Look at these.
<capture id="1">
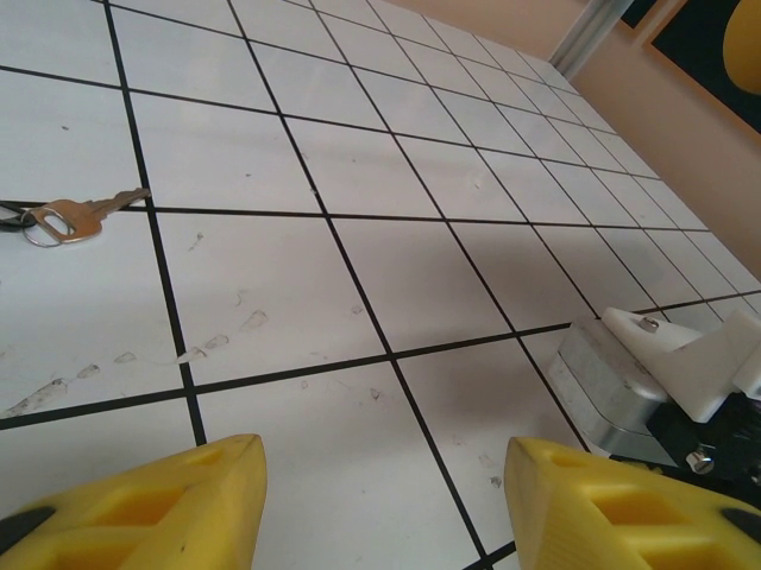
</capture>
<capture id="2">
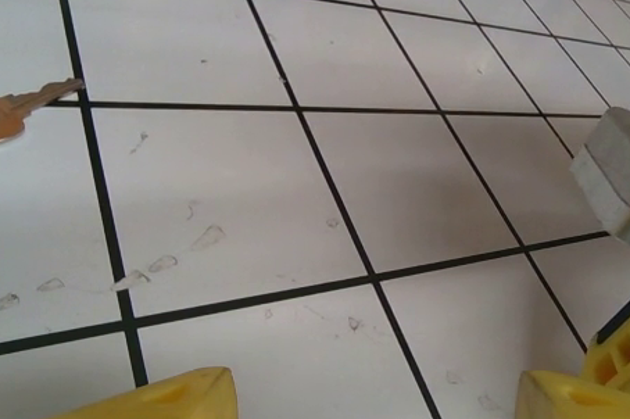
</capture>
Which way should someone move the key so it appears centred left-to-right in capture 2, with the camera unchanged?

right

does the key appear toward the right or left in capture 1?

left

